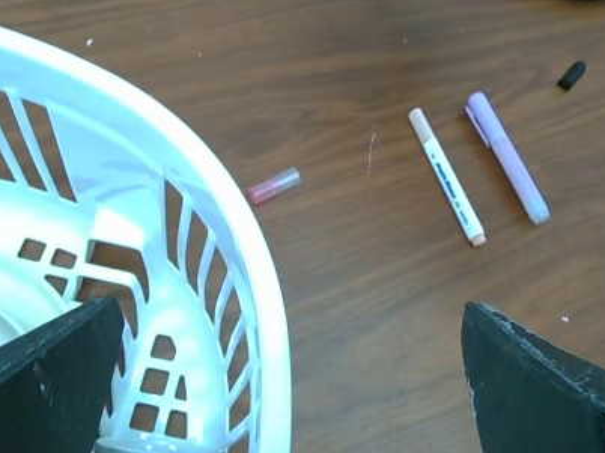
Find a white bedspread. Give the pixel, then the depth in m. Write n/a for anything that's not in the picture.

n/a

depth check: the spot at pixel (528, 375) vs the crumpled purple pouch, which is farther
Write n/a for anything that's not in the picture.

n/a

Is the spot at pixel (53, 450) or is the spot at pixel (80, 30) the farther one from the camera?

spot at pixel (80, 30)

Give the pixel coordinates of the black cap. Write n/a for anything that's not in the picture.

(569, 74)

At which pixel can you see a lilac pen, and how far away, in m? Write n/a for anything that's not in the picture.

(506, 157), 0.456 m

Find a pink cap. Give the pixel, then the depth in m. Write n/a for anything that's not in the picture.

(276, 184), 0.432 m

